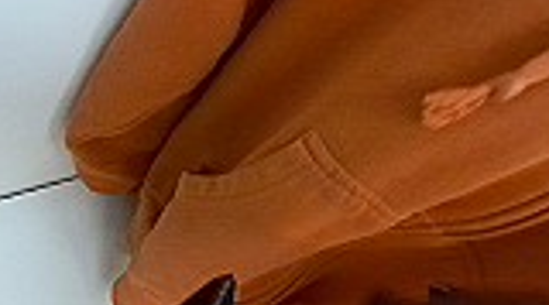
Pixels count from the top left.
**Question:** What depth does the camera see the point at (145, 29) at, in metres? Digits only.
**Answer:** 0.222

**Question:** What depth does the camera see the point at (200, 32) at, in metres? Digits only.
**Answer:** 0.218

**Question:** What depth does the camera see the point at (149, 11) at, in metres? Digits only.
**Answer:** 0.217

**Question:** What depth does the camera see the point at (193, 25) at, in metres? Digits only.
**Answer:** 0.214

